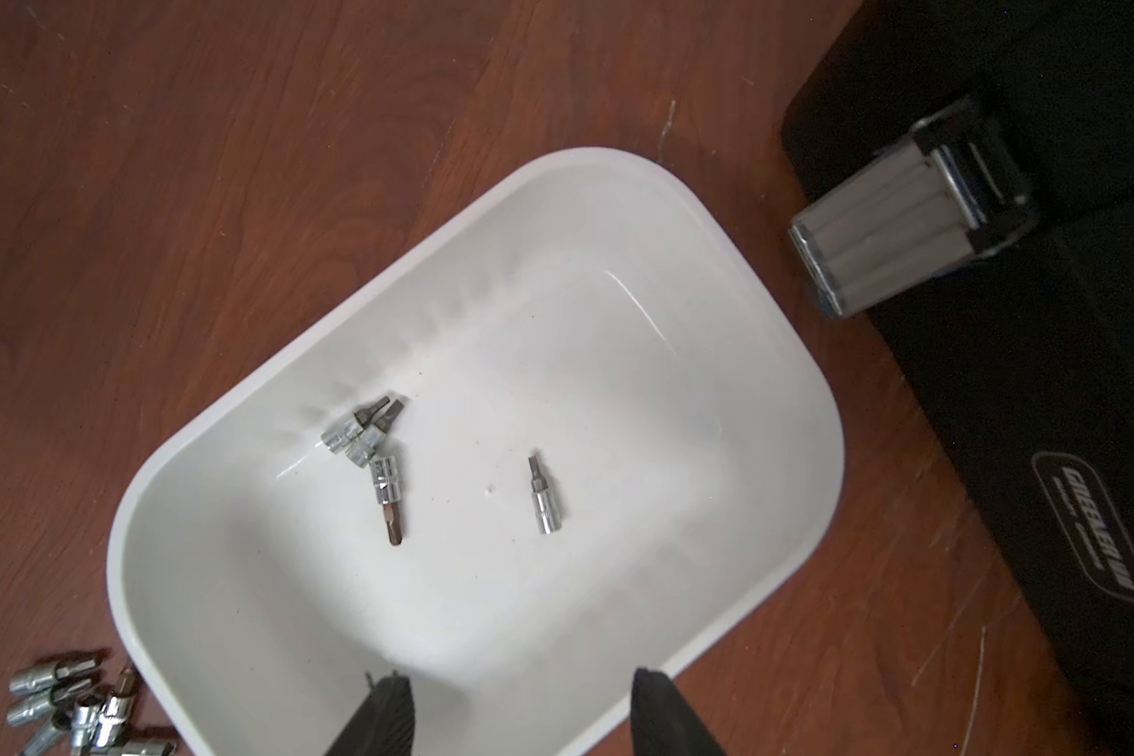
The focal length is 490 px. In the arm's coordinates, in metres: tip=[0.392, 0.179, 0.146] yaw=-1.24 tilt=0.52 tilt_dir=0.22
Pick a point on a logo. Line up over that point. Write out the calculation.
Logo: pixel (1071, 483)
Going straight down, the gripper lands at: (515, 560)
Offset right in the image ~ 0.204 m
Offset up in the image ~ 0.036 m
Image right, in the arm's axes = (cos(yaw), sin(yaw)) = (cos(-1.24), sin(-1.24)) = (0.325, -0.946)
Image up, in the arm's axes = (-sin(yaw), cos(yaw)) = (0.946, 0.325)
Move = offset right * image right + offset up * image up = 0.204 * (0.325, -0.946) + 0.036 * (0.946, 0.325) = (0.100, -0.181) m
New position = tip + move = (0.392, 0.179) + (0.100, -0.181) = (0.492, -0.002) m
Length of the move = sqrt(0.100**2 + (-0.181)**2) = 0.207 m
Already lined up (within 0.02 m)? 0.207 >= 0.02, so no
